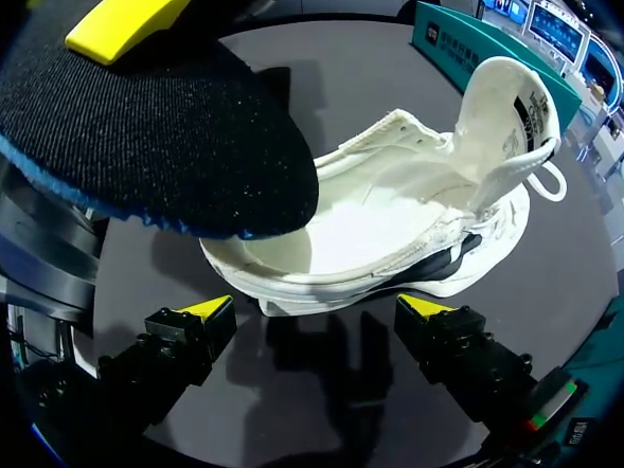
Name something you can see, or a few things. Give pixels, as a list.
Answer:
- shoe (395, 231)

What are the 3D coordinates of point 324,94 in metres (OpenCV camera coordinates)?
(0.019, -0.212, 0.296)

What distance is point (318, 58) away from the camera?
359mm

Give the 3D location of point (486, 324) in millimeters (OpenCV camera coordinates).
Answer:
(166, 91, 154)

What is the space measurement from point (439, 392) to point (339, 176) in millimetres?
201

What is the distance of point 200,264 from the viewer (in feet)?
0.673

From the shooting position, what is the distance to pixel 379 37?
41.8 centimetres

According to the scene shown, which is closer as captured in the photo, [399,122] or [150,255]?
[399,122]

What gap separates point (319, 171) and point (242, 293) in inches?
5.06

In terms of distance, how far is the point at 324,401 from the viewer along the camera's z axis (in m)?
0.148

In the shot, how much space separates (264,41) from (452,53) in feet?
1.612

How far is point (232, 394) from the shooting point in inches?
6.04

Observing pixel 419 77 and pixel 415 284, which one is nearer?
pixel 415 284

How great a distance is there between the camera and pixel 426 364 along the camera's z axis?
7.1cm

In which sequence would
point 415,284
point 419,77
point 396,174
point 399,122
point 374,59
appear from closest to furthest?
point 399,122 → point 396,174 → point 415,284 → point 419,77 → point 374,59

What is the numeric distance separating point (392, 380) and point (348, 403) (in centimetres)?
4.1

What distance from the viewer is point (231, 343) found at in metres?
0.173

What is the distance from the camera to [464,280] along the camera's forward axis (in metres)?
0.153
